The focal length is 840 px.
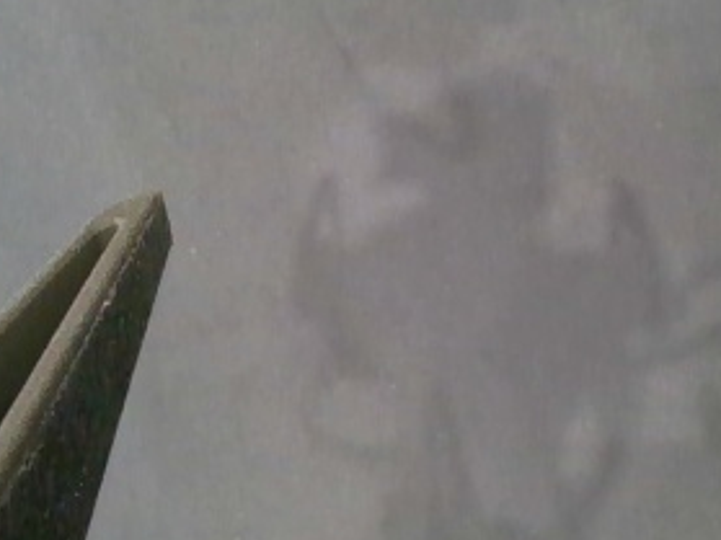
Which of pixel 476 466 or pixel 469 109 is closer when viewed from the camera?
pixel 469 109

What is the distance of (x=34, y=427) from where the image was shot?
0.083 meters

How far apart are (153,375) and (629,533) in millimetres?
192

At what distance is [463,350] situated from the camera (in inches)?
12.23

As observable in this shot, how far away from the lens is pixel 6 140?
1.007 ft

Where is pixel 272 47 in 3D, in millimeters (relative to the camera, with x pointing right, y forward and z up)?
(-30, 292, 77)

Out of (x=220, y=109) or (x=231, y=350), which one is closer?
(x=220, y=109)

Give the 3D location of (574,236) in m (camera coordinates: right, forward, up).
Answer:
(0.077, 0.297, 0.012)

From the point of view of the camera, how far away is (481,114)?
0.953 ft

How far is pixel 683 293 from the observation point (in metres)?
0.298

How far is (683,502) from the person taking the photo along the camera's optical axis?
0.316 metres

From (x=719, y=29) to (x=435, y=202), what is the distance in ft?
0.375

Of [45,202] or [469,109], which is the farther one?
[45,202]

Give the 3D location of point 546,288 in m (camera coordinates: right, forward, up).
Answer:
(0.068, 0.302, -0.007)

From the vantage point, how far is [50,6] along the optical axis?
295 millimetres

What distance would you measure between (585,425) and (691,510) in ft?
0.179

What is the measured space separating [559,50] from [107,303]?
0.728ft

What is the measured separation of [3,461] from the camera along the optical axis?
7.9 centimetres

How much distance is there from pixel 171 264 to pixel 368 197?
77 millimetres

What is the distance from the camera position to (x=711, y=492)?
1.031 feet

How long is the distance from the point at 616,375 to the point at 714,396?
0.124 ft
